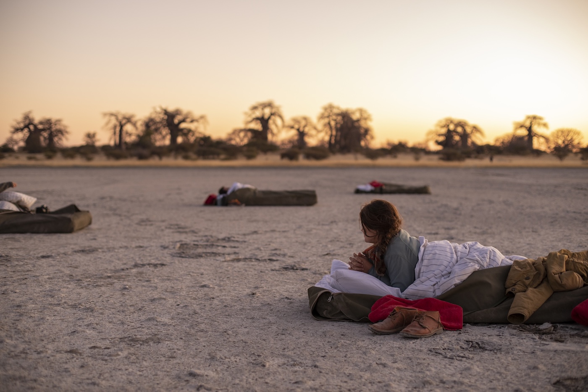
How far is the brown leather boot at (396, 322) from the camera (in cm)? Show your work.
Endpoints: (377, 334), (414, 308)
Physical size: about 29.5 cm
Apparent size = sqrt((414 - 377)^2 + (334 - 308)^2) = 45 px
Focal length: about 480 px
Distance = focal length * physical size / apparent size = 480 * 29.5 / 45 = 314.7 cm
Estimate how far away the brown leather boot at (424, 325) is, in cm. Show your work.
Endpoints: (400, 331), (443, 331)
Physical size: about 27.3 cm
Apparent size = 443 - 400 = 43 px
Distance = focal length * physical size / apparent size = 480 * 27.3 / 43 = 304.7 cm
